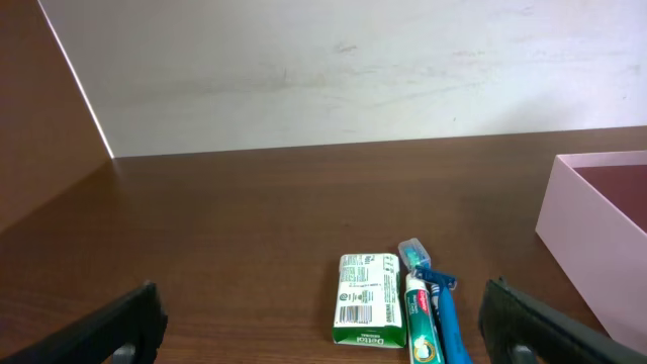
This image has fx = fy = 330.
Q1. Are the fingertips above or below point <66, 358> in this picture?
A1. above

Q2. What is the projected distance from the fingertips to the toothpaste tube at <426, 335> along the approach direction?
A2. approx. 10.1 centimetres

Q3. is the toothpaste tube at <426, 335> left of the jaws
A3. no

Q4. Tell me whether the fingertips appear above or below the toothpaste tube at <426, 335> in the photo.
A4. above

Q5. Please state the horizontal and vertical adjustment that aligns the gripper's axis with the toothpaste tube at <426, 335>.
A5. 7.8 centimetres right, 14.0 centimetres down

